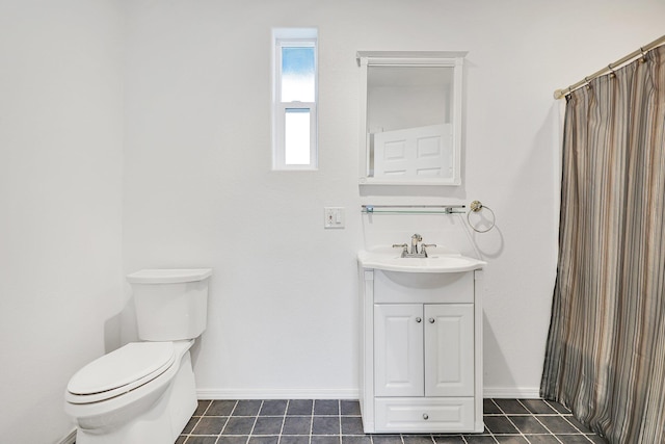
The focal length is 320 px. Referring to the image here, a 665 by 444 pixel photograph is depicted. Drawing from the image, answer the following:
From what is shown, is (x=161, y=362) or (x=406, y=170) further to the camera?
(x=406, y=170)

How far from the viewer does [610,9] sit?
5.84 feet

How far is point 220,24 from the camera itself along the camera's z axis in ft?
5.86

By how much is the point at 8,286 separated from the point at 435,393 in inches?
70.5

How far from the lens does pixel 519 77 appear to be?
179 centimetres

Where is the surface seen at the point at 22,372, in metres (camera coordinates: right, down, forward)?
(-1.19, 0.58, 1.22)

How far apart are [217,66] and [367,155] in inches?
38.8

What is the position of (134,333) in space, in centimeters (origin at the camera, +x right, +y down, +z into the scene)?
(-114, 64, 182)

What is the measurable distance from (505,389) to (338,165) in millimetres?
1591

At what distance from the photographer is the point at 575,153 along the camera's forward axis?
1.68 meters

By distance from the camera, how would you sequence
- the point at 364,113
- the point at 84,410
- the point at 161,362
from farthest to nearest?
1. the point at 364,113
2. the point at 161,362
3. the point at 84,410

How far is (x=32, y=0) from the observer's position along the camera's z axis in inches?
49.8

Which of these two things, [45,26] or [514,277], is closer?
[45,26]

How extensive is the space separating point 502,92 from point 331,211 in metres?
1.18

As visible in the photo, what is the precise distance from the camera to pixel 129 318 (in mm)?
1817

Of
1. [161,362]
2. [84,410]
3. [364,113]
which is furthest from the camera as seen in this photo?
[364,113]

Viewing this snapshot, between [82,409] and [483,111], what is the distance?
225 centimetres

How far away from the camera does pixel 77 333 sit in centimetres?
149

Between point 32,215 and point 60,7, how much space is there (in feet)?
3.04

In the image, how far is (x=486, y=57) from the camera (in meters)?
1.79

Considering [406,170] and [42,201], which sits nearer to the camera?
[42,201]

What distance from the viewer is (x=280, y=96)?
1.91m

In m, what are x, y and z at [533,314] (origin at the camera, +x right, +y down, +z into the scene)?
(1.15, 0.53, 1.82)
